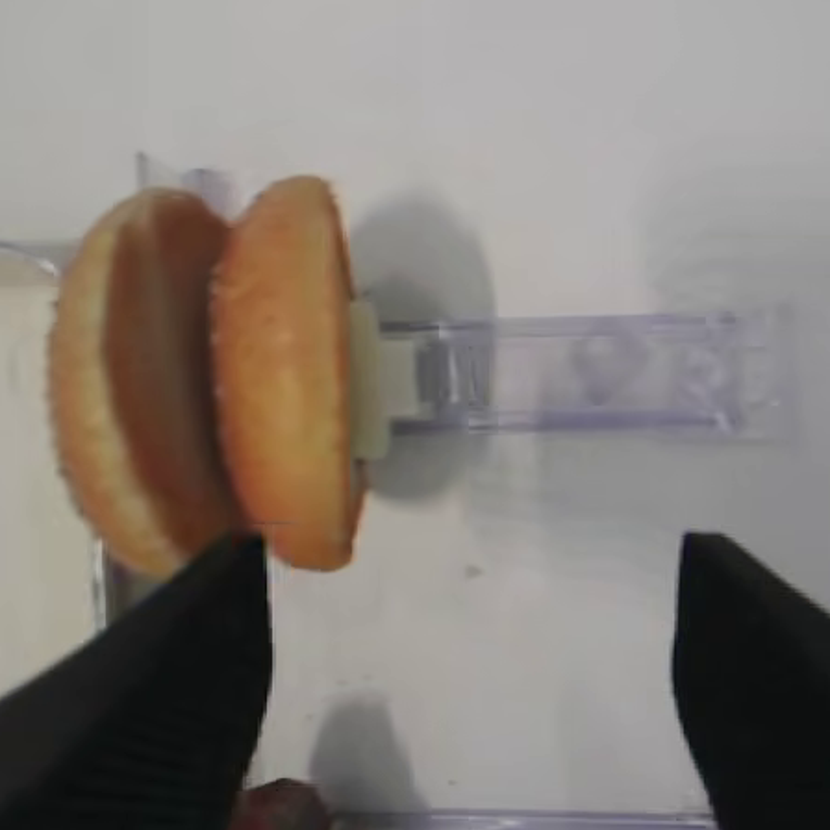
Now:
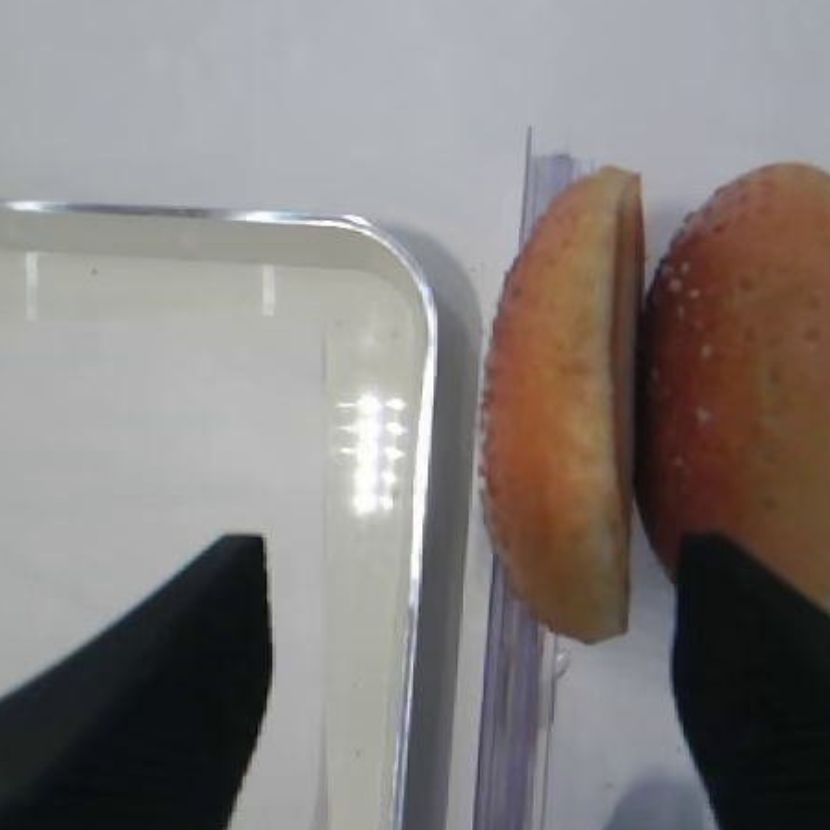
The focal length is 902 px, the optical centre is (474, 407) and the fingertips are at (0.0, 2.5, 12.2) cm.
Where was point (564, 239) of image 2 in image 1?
[81, 256]
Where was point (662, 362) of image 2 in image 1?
[208, 348]
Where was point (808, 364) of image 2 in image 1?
[268, 345]
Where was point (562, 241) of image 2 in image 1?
[80, 258]
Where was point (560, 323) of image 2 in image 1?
[69, 326]
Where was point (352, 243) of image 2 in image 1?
[10, 263]
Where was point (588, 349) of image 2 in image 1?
[85, 347]
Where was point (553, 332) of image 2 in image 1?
[63, 335]
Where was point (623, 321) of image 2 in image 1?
[149, 318]
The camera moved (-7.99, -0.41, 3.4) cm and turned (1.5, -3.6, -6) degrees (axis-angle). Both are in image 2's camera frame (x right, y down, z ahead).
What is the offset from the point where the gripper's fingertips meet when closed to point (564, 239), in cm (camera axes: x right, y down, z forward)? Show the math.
Match in image 1: (81, 256)
Lens distortion: small
Without the rotation = (81, 256) rotated by (-1.5, 3.6, 6) degrees = (164, 247)
Parallax in x = 164 − 564 = -400 px
Pixels from centre = 164 − 474 = -310 px
Depth = (focal length × move right − pixels from centre × move ahead) ÷ parallax = (902 × (-7.99) − (-310) × 3.4) ÷ (-400) = (-7206.98 − (-1054)) ÷ (-400) = -6152.98 ÷ (-400) = 15.4 cm
Right of the camera = (x − centre x) × depth ÷ focal length = (564 − 474) × 15.4 ÷ 902 = 1.5 cm
Down from the camera = (y − centre y) × depth ÷ focal length = (239 − 407) × 15.4 ÷ 902 = -2.9 cm
From the fingertips = (right, down, depth) − fingertips = (1.5, -2.9, 15.4) − (0.0, 2.5, 12.2) = (1.5, -5.4, 3.2) cm
Between the fingers? no
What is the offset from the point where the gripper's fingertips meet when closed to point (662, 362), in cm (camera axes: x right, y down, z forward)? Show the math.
Match in image 1: (208, 348)
Lens distortion: small
Without the rotation = (208, 348) rotated by (-1.5, 3.6, 6) degrees = (275, 348)
Parallax in x = 275 − 662 = -387 px
Pixels from centre = 275 − 474 = -199 px
Depth = (focal length × move right − pixels from centre × move ahead) ÷ parallax = (902 × (-7.99) − (-199) × 3.4) ÷ (-387) = (-7206.98 − (-676.6)) ÷ (-387) = -6530.38 ÷ (-387) = 16.9 cm
Right of the camera = (x − centre x) × depth ÷ focal length = (662 − 474) × 16.9 ÷ 902 = 3.5 cm
Down from the camera = (y − centre y) × depth ÷ focal length = (362 − 407) × 16.9 ÷ 902 = -0.8 cm
From the fingertips = (right, down, depth) − fingertips = (3.5, -0.8, 16.9) − (0.0, 2.5, 12.2) = (3.5, -3.3, 4.7) cm
Between the fingers? no
